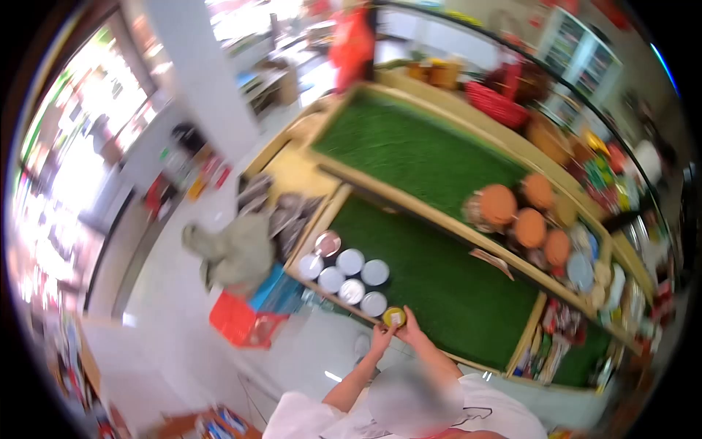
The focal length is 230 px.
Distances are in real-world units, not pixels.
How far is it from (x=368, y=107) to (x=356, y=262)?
1.780 ft

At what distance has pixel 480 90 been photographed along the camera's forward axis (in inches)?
22.80

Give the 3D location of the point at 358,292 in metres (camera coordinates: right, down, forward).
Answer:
(0.006, 0.254, 0.767)

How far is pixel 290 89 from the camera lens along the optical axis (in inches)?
81.47

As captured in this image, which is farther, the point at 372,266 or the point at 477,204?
the point at 372,266

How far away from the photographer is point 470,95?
62.7cm

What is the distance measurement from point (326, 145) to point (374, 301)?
0.534m

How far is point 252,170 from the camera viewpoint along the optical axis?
1.140 m

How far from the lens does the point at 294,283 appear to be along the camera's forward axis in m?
1.004

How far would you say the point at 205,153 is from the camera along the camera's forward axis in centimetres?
152.3

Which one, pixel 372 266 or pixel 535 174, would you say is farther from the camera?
pixel 372 266

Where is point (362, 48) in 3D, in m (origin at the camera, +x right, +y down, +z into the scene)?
(0.019, -0.516, 0.529)

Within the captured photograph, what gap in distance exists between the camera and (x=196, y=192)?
1584 mm

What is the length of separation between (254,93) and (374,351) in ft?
6.887

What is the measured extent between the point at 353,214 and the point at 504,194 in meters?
0.798

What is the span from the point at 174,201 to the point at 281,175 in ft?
4.200

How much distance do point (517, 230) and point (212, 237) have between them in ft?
3.606

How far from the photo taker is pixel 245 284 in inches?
33.09

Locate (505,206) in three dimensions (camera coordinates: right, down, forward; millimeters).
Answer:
(349, -33, 440)

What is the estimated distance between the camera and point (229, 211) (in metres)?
1.747
